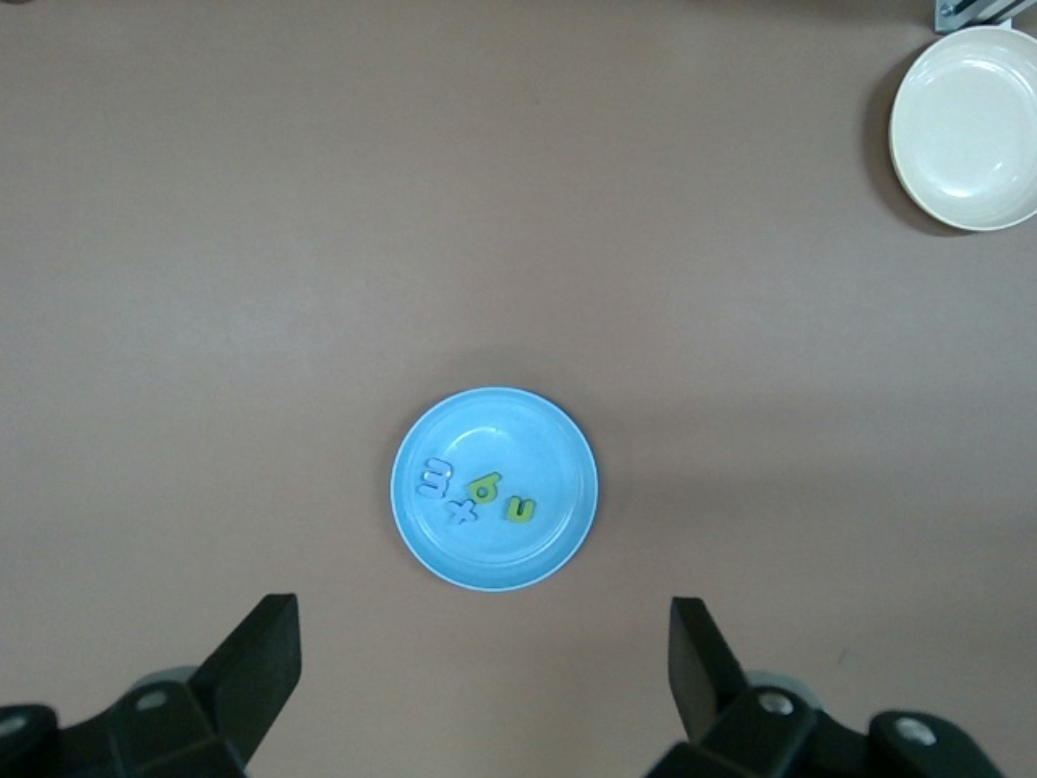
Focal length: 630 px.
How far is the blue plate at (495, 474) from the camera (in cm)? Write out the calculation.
Physical span ~ 20.0 cm
Edges: (391, 489), (597, 489)
Span in pixels = 597 - 391 = 206 px
Distance = focal length * physical span / span in pixels = 630 * 20.0 / 206 = 61.2 cm
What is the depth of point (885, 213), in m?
0.648
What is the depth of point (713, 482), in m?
0.649
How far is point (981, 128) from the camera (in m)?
0.638
